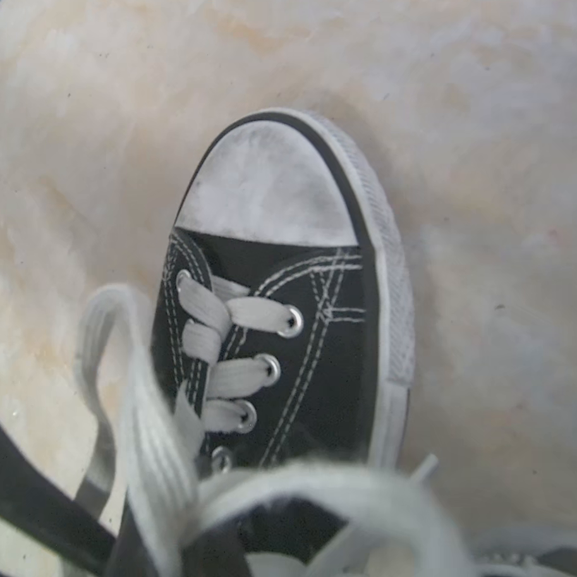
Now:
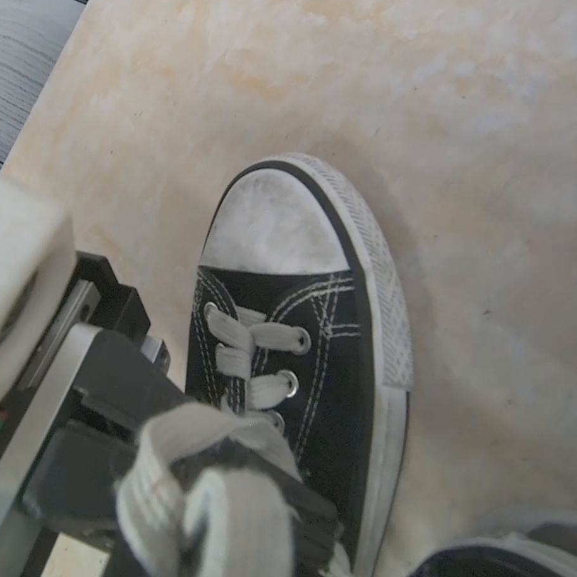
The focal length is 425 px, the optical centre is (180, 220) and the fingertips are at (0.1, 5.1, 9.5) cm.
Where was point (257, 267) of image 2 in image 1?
[247, 232]
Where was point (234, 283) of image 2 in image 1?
[215, 250]
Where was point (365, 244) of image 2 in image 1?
[376, 219]
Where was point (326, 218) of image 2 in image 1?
[334, 184]
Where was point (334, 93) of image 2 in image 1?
[337, 51]
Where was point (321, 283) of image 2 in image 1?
[325, 257]
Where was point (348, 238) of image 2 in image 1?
[358, 209]
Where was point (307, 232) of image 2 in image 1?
[311, 197]
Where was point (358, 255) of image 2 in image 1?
[369, 230]
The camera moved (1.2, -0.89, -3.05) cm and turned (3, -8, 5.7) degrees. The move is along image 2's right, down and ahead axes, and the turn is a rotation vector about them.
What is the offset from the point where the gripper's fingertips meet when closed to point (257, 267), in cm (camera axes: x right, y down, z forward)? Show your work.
In image 1: (247, 232)
Lens distortion: small
Without the rotation = (247, 232) rotated by (-3, 8, -5.7) degrees = (312, 245)
Parallax in x = 312 - 257 = 55 px
Pixels from centre = 312 - 180 = 132 px
Depth = (focal length · move right - pixels from centre · move ahead) / parallax = (425 · 1.2 - 132 · (-3.05)) / 55 = (510 - (-402.6)) / 55 = 912.6 / 55 = 16.6 cm
Right of the camera = (x - centre x) · depth / focal length = (257 - 180) · 16.6 / 425 = 3.0 cm
Down from the camera = (y - centre y) · depth / focal length = (267 - 220) · 16.6 / 425 = 1.8 cm
From the fingertips = (right, down, depth) - fingertips = (3.0, 1.8, 16.6) - (0.1, 5.1, 9.5) = (2.9, -3.3, 7.1) cm
Between the fingers? no
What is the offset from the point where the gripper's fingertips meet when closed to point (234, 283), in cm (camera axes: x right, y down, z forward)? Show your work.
In image 1: (215, 250)
Lens distortion: small
Without the rotation = (215, 250) rotated by (-3, 8, -5.7) degrees = (280, 267)
Parallax in x = 280 - 234 = 46 px
Pixels from centre = 280 - 180 = 100 px
Depth = (focal length · move right - pixels from centre · move ahead) / parallax = (425 · 1.2 - 100 · (-3.05)) / 46 = (510 - (-305)) / 46 = 815 / 46 = 17.7 cm
Right of the camera ≈ 2.2 cm
Down from the camera ≈ 2.4 cm
From the fingertips = (right, down, depth) - fingertips = (2.2, 2.4, 17.7) - (0.1, 5.1, 9.5) = (2.1, -2.7, 8.2) cm
Between the fingers? no
